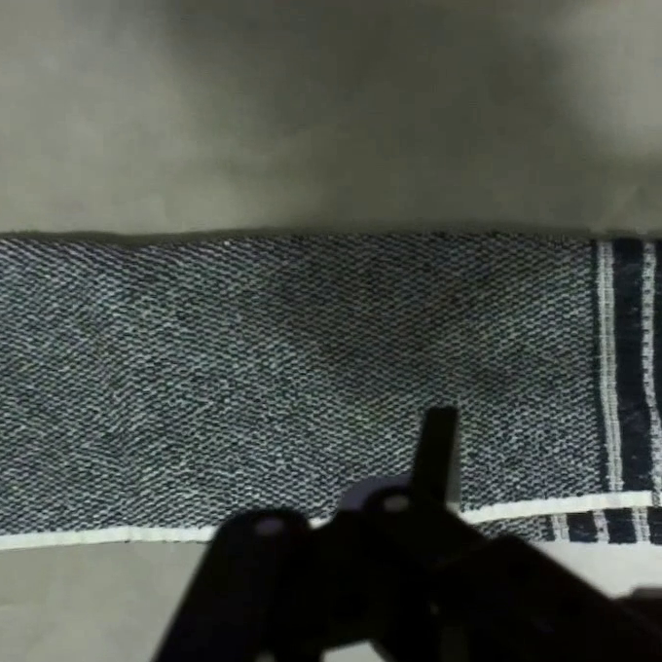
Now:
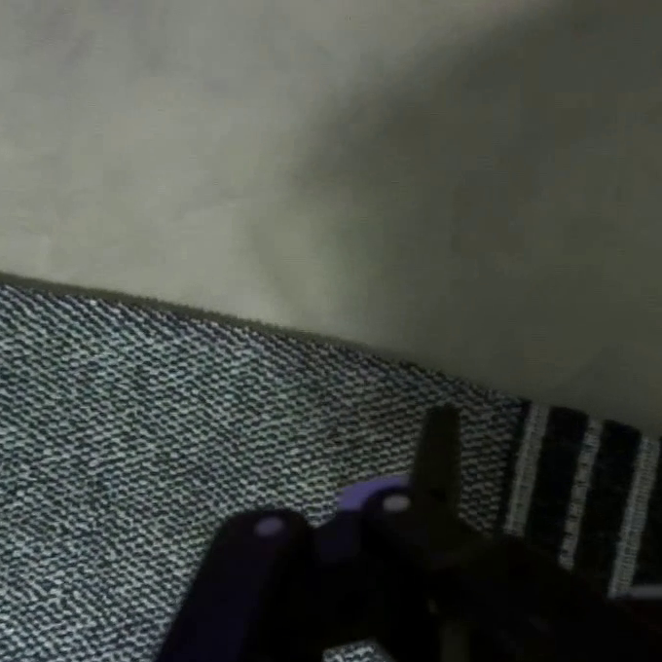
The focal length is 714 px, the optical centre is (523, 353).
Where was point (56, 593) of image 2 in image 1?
[282, 461]
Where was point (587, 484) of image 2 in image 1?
[653, 291]
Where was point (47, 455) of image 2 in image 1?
[237, 367]
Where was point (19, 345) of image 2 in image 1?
[183, 289]
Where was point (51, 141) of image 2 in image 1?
[129, 110]
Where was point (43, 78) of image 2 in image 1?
[99, 53]
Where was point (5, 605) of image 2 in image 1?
[247, 478]
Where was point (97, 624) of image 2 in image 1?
[322, 474]
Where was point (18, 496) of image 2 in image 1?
[227, 401]
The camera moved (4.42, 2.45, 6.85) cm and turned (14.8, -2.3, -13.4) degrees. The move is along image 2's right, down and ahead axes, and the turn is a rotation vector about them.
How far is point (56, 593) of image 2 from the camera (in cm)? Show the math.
Match in image 1: (282, 461)
Lens distortion: small
Corrected for the turn = (282, 461) rotated by (-14.8, 2.3, 13.4) degrees = (257, 596)
Parallax in x = 257 - 56 = 201 px
Pixels from centre = 257 - 523 = -266 px
Depth = (focal length × move right - pixels from centre × move ahead) / parallax = (714 × 4.42 - (-266) × 6.85) / 201 = (3155.88 - (-1822.1)) / 201 = 4977.98 / 201 = 24.8 cm
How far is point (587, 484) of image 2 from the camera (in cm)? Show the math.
Match in image 1: (653, 291)
Lens distortion: small
Corrected for the turn = (653, 291) rotated by (-14.8, 2.3, 13.4) degrees = (674, 512)
Parallax in x = 674 - 587 = 87 px
Pixels from centre = 674 - 523 = 151 px
Depth = (focal length × move right - pixels from centre × move ahead) / parallax = (714 × 4.42 - 151 × 6.85) / 87 = (3155.88 - 1034.35) / 87 = 2121.53 / 87 = 24.4 cm
